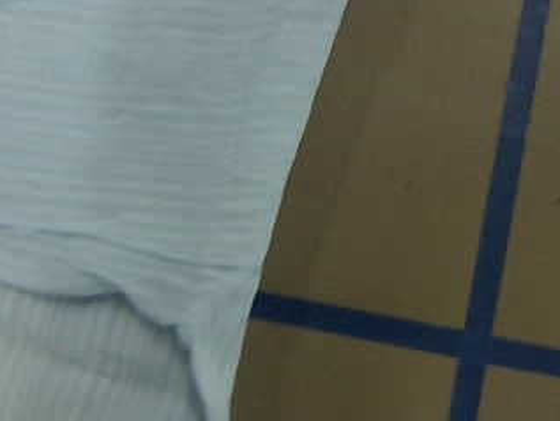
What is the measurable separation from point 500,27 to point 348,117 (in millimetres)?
64

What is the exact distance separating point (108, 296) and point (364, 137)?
0.10m

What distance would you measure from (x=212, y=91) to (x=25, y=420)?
130mm

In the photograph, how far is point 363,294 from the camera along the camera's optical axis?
0.940 feet

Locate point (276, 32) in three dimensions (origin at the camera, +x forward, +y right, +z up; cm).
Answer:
(28.4, -0.1, 6.2)

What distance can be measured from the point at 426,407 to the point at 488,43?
0.13 m

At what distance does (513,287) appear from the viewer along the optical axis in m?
0.28

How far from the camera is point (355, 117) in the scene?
0.949 ft

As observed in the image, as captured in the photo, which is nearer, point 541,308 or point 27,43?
point 541,308

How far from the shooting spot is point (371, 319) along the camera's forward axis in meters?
0.29

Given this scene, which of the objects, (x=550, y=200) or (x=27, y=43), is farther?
(x=27, y=43)

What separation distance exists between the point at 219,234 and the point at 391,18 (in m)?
0.10

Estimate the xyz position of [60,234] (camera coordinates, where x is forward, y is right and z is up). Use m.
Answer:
(0.294, -0.075, -0.008)

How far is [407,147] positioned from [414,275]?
4.5 cm

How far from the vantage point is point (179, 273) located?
0.28 meters

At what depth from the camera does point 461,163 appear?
284mm

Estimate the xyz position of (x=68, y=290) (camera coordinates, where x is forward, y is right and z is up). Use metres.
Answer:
(0.293, -0.072, -0.027)

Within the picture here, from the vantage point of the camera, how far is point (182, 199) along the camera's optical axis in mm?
287

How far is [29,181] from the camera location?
0.30 meters

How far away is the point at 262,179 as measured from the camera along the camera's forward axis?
11.02 inches
